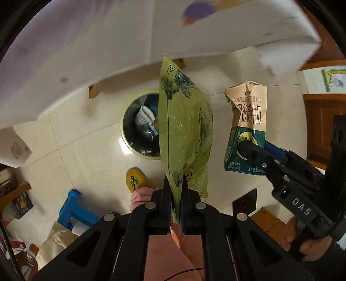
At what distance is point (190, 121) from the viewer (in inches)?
4.28

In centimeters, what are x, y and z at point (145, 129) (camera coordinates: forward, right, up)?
(61.9, -12.6, 7.9)

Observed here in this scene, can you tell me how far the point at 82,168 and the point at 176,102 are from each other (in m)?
0.77

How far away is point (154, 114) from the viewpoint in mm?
619

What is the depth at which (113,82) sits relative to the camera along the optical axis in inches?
23.26

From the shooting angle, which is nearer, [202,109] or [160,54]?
[202,109]

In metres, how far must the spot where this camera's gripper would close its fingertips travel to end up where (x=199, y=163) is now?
0.03

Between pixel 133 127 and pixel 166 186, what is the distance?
535 mm

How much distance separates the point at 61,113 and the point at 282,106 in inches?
64.65

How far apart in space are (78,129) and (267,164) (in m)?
0.79

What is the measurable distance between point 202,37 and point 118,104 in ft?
1.95

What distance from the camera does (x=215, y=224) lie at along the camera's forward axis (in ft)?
0.20

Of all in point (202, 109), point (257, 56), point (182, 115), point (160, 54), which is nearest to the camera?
point (182, 115)

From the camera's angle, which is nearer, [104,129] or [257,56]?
[104,129]

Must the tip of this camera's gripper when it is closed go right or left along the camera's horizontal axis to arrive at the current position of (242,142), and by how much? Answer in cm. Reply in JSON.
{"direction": "right", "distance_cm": 7.7}

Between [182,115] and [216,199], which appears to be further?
[216,199]

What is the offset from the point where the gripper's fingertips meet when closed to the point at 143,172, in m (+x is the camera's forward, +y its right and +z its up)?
(0.581, -0.159, -0.108)

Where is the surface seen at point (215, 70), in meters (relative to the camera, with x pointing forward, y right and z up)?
(0.672, 0.256, 0.454)

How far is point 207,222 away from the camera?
0.06 metres

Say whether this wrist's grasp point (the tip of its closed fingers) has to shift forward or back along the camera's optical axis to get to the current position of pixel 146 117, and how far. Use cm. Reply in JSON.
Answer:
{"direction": "forward", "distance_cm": 47.1}

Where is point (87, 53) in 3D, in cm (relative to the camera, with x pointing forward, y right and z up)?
(8.7, -8.5, 9.2)

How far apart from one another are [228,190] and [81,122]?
1034 mm

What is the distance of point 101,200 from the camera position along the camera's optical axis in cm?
69.2

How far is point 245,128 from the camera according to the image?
0.13 meters

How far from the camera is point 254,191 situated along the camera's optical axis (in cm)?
93.7

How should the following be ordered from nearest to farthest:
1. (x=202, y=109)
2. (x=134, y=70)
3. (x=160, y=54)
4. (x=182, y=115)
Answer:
(x=182, y=115)
(x=202, y=109)
(x=160, y=54)
(x=134, y=70)

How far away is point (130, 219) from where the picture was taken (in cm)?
6.5
